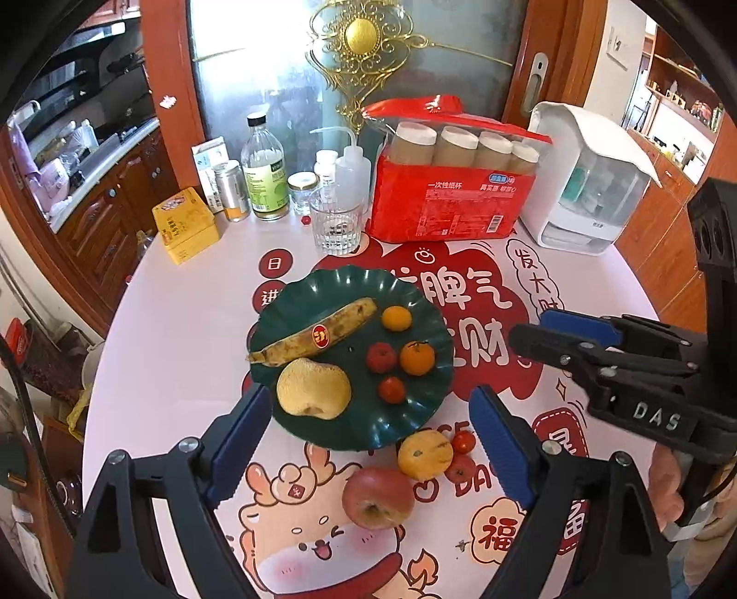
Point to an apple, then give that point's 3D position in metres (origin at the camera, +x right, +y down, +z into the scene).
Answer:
[378,497], at (0.010, 0.158, 0.204)

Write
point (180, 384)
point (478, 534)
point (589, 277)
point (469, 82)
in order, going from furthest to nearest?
point (589, 277)
point (469, 82)
point (180, 384)
point (478, 534)

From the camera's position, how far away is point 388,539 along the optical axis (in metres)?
0.223

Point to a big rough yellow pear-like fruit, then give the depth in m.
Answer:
(313,387), 0.248 m

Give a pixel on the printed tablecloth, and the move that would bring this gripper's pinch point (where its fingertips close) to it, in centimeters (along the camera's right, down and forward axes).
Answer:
(184,322), offset (-26.7, -2.0, 22.2)

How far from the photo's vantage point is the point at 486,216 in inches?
16.94

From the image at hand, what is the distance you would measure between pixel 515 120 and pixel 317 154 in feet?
1.347

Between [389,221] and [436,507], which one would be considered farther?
[389,221]

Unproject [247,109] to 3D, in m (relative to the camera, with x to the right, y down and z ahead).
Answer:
(-0.225, -0.381, 0.396)

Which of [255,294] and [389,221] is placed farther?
[389,221]

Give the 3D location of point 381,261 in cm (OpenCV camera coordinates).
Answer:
(2.3, -8.0, 43.8)

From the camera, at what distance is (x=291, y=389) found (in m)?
0.248

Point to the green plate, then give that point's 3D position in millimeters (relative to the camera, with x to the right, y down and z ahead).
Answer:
(406, 295), at (52, -23, 374)

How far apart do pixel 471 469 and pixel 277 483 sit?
0.666ft

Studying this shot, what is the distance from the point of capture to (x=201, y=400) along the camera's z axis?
0.965 ft

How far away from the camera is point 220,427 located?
0.079 meters

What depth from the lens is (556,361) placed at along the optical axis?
4.52 inches

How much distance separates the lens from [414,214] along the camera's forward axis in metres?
0.402

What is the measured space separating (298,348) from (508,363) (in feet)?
0.891

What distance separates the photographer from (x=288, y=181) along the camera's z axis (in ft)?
1.484

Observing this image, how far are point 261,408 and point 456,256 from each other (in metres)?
0.422
